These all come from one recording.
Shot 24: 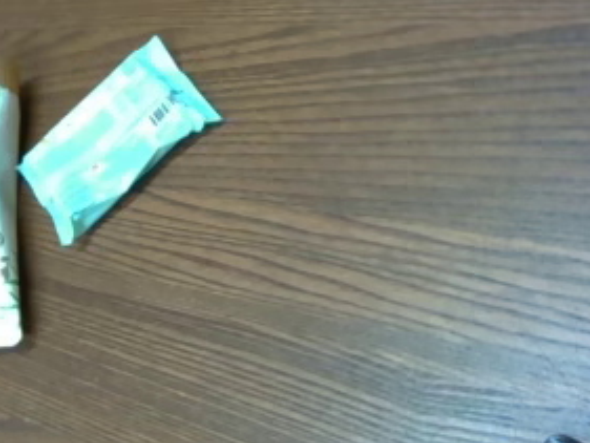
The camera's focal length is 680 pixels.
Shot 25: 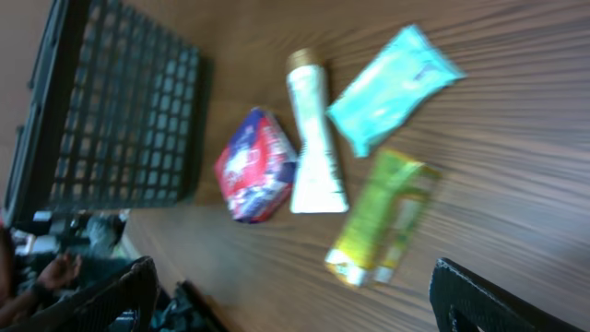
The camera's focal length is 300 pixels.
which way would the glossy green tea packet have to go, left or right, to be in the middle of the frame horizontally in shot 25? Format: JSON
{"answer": "left"}
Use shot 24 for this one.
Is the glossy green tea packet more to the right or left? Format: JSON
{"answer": "left"}
